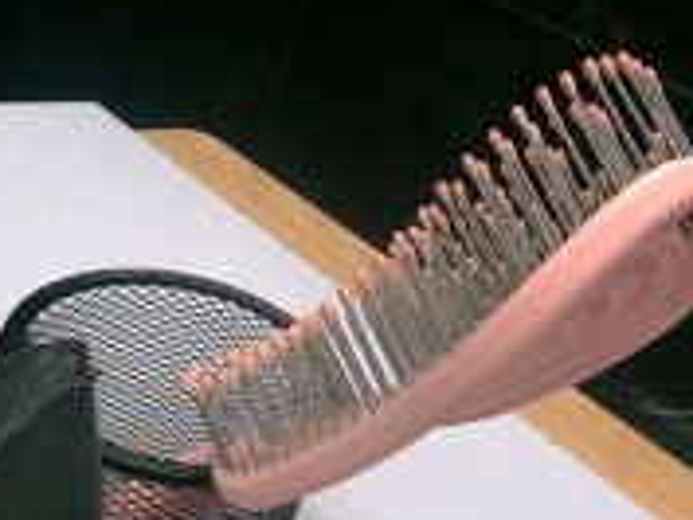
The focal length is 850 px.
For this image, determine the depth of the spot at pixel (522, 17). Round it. Estimated at 1.12 m.
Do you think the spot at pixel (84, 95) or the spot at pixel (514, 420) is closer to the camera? Pretty sure it's the spot at pixel (514, 420).
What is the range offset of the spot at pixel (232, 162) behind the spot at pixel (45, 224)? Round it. The gap is 0.20 m.
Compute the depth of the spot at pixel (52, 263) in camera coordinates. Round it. Maybe 0.43 m.
